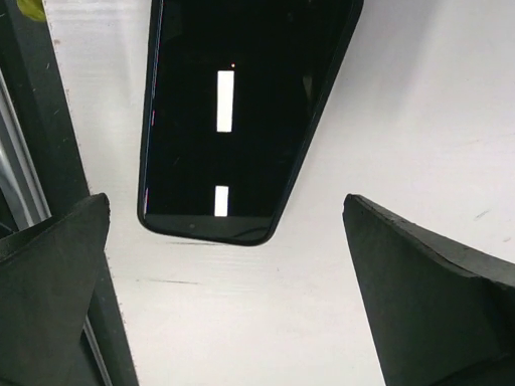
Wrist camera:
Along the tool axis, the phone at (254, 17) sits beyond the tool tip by 6 centimeters.
